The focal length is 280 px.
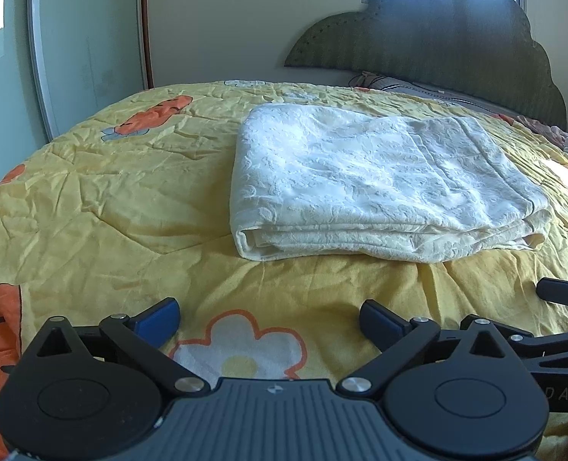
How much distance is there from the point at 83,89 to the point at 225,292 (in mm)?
1127

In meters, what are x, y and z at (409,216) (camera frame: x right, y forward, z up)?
(0.077, 0.163, 0.008)

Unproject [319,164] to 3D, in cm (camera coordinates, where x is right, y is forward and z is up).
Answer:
(2.8, 21.9, 5.2)

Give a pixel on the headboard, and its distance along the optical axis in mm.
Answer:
(449, 44), 1112 mm

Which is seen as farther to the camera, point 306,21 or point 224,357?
point 306,21

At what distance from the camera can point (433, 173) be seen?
236mm

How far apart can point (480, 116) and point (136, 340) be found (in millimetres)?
919

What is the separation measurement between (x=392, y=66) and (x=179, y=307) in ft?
5.092

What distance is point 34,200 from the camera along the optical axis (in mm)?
219

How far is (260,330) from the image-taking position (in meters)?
0.140

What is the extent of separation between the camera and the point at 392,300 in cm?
15.6

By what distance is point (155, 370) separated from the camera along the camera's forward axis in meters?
0.063

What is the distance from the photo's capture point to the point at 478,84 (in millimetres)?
1230

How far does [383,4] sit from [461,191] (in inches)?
56.26

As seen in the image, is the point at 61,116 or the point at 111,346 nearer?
the point at 111,346

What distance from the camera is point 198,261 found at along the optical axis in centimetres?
17.4

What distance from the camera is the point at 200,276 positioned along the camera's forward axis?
16.6cm

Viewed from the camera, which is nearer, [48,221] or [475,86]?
[48,221]
